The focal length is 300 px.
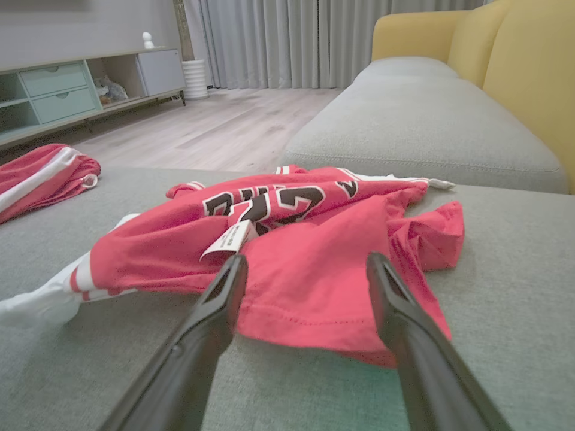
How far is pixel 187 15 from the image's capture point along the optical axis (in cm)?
332.1

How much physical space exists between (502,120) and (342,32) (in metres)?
3.042

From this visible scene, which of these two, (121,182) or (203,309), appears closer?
(203,309)

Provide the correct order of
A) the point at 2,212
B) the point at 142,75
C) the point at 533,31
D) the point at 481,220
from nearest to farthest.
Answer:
the point at 481,220 < the point at 2,212 < the point at 533,31 < the point at 142,75

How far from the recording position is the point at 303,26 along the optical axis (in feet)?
10.768

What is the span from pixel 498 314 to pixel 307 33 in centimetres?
372.3

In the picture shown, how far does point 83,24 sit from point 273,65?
1877 mm

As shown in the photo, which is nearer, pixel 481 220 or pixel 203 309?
pixel 203 309

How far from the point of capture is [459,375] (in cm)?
5.7

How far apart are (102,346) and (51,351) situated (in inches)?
1.30

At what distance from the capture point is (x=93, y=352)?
17.4cm

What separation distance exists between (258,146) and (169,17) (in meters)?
2.326

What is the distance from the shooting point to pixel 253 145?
5.786ft

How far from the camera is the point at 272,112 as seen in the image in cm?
251.6

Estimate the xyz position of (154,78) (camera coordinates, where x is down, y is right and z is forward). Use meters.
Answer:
(-1.138, -1.098, 2.579)

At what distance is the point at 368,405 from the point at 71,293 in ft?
0.547

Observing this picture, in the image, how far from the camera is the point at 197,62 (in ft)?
10.151

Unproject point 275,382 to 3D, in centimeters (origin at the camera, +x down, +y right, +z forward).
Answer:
(8.8, -0.6, 14.8)

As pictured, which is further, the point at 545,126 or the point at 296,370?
the point at 545,126

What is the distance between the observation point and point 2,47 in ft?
6.048

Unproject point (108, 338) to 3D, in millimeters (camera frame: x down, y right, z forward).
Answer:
(77, -112, 182)

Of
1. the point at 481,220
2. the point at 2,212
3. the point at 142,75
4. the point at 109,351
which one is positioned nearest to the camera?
the point at 109,351

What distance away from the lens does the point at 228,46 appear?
11.928ft
